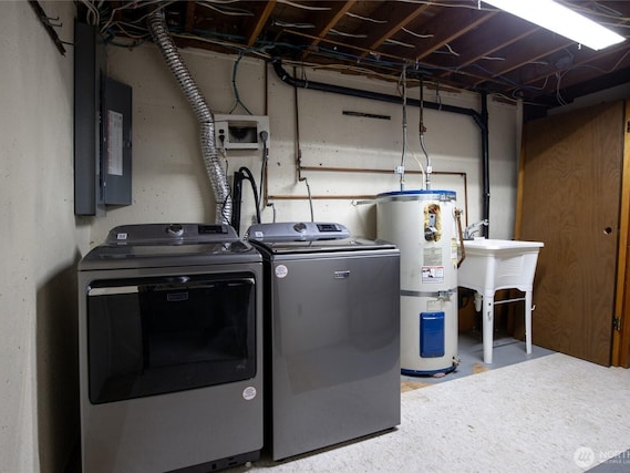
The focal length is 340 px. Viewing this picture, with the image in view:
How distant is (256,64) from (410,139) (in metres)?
1.43

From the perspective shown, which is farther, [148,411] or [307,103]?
[307,103]

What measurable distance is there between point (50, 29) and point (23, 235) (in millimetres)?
861

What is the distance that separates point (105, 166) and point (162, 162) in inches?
17.5

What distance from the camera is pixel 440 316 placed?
240cm

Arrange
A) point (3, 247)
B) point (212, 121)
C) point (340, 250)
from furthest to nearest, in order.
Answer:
1. point (212, 121)
2. point (340, 250)
3. point (3, 247)

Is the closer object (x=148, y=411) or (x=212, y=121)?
(x=148, y=411)

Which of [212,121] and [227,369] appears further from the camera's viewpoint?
[212,121]

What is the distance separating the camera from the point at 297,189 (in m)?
2.64

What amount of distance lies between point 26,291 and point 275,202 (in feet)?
5.31

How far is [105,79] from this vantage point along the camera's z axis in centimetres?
190

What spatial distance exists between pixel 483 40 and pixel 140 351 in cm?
290

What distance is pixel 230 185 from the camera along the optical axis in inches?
96.0

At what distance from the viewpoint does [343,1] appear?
1.92 meters

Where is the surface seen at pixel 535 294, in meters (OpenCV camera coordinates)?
(2.02, 0.53, 3.10)

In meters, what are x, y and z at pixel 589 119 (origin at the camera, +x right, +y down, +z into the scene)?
(2.23, -0.95, 2.75)

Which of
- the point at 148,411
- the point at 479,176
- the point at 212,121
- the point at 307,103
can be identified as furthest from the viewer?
the point at 479,176

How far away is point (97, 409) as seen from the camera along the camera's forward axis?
4.42 feet

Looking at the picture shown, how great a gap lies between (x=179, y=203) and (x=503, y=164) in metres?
3.12

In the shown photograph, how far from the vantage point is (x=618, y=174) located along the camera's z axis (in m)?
2.56

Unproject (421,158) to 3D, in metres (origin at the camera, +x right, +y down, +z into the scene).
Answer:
(0.96, -0.70, 3.08)

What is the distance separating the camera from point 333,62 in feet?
8.67

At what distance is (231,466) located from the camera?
160cm
